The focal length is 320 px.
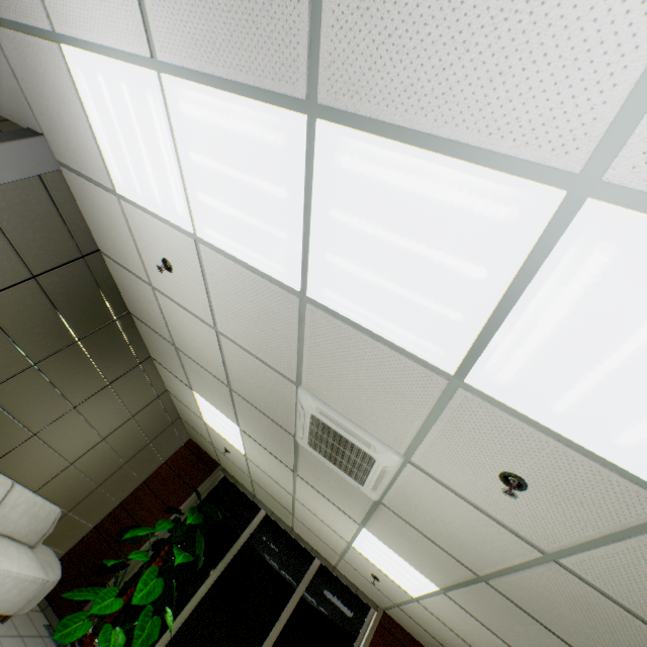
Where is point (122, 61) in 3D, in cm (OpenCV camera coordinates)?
(-112, -147, 181)

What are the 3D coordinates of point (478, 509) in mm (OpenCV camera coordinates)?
(1056, 1262, 2201)

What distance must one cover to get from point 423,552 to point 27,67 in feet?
17.4

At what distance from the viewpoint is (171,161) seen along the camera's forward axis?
204cm

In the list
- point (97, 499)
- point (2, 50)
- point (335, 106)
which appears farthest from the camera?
point (97, 499)

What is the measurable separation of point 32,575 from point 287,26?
21.1ft

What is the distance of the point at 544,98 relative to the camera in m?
0.89

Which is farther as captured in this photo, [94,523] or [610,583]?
[94,523]

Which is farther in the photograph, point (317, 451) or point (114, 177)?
point (317, 451)

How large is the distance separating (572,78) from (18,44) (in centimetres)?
349

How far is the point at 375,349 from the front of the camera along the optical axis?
1891 mm

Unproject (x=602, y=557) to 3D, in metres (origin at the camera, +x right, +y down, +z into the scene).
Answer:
(1.51, 1.27, 1.75)

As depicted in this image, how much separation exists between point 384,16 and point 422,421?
1901mm

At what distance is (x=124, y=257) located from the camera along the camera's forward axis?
3.45m

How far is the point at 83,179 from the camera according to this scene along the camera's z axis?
2967 mm

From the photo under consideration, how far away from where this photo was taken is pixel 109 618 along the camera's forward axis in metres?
4.77

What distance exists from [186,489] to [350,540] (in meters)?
3.89

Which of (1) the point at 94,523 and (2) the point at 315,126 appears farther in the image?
(1) the point at 94,523

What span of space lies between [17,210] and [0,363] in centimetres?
169

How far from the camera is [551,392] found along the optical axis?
4.52ft

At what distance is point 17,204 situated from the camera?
9.91 ft

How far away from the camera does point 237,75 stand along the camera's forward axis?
1416mm

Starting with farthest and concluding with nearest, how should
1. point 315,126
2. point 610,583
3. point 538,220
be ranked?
point 610,583
point 315,126
point 538,220
